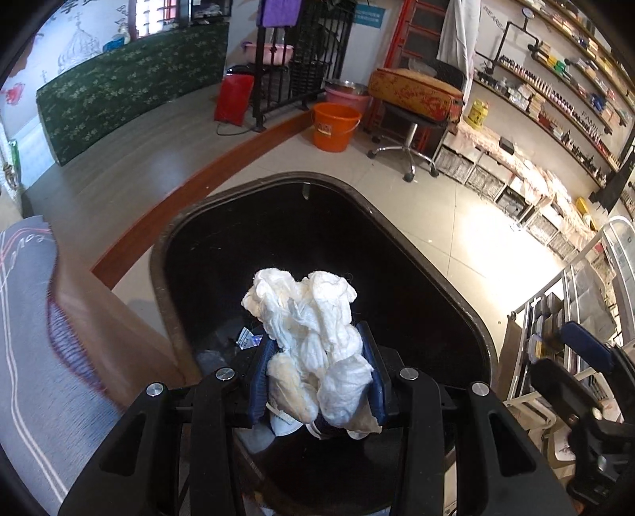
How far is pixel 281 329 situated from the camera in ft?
0.315

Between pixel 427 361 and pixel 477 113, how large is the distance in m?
1.718

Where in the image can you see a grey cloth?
(28, 317)

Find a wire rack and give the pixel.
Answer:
[575, 317]

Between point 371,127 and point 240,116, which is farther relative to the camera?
point 371,127

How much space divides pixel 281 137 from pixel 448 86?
1.036 m

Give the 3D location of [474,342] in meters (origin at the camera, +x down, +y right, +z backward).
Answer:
(0.061, 0.128, -0.165)

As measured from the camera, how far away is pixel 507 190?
4.253 feet

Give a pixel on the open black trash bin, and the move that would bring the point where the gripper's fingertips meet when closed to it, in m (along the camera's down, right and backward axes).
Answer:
(410, 284), offset (-0.019, 0.084, -0.083)

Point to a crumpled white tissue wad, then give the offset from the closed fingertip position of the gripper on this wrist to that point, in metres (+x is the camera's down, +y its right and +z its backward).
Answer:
(305, 313), offset (-0.017, -0.005, 0.037)

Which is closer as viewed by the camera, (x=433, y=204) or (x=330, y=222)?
(x=330, y=222)

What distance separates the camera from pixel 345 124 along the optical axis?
1211 millimetres

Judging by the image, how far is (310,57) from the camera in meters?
1.130

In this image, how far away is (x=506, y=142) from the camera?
1.172m

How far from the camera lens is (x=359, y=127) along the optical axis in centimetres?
163.8

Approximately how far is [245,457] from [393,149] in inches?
65.17

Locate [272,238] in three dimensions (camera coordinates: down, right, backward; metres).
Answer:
(-0.035, -0.055, -0.281)

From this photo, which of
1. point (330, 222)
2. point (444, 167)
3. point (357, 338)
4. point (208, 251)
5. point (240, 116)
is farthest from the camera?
point (444, 167)

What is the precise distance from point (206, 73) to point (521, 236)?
3029mm

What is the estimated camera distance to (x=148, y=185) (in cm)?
84.9

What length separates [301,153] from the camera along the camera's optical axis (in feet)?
4.327
